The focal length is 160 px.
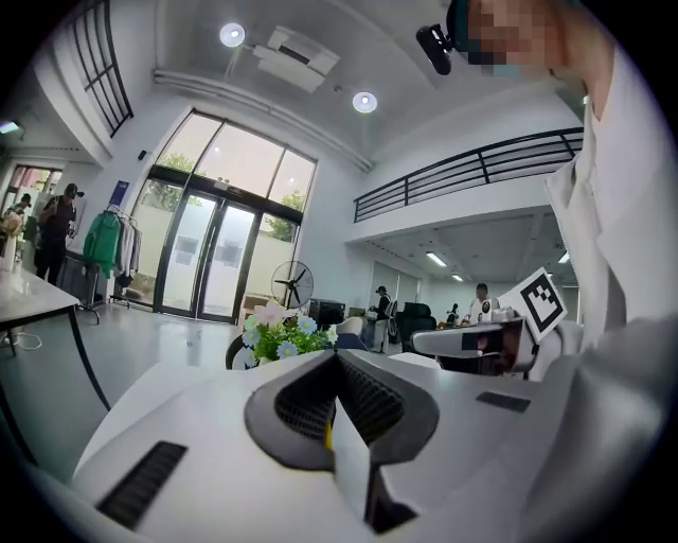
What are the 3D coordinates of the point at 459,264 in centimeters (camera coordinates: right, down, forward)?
(397.5, -18.6, 437.7)

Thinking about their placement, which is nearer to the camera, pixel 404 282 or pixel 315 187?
pixel 315 187

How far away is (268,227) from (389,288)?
13.478 feet

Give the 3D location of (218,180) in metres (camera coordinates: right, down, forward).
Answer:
(-2.355, -1.812, 2.547)

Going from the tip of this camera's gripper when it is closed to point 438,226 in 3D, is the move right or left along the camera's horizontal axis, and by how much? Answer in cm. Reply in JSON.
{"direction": "right", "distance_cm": 172.6}

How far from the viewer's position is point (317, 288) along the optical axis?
3621 millimetres

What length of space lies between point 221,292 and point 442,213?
4.174m

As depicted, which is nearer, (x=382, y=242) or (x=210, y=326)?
(x=210, y=326)

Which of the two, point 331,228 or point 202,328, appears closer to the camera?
point 202,328

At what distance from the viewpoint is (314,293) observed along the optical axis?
11.748ft

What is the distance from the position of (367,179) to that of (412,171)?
5.035 ft

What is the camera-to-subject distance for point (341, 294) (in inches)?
157.91

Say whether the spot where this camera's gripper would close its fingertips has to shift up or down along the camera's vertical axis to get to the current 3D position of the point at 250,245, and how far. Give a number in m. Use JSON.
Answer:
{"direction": "up", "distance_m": 0.565}

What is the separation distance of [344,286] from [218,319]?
295.8cm

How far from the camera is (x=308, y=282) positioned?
9.362 ft

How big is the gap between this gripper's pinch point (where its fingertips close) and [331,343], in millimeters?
231

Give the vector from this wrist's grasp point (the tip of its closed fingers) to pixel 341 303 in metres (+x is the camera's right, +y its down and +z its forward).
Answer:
(0.111, 0.601, 2.956)

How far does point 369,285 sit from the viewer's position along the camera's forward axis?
459.4 cm

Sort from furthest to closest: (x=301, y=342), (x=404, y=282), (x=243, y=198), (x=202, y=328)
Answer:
(x=404, y=282) → (x=243, y=198) → (x=202, y=328) → (x=301, y=342)

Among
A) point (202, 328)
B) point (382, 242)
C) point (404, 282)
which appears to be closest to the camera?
point (202, 328)

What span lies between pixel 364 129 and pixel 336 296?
4417 mm

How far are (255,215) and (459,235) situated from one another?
433.4 centimetres

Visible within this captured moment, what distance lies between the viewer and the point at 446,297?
5.548m

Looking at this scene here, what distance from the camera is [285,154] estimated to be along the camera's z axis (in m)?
3.464

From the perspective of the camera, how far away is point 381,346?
12.725 feet

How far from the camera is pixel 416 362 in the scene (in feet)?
2.340

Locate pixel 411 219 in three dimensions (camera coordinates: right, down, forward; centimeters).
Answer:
(136.6, -92.5, 263.5)
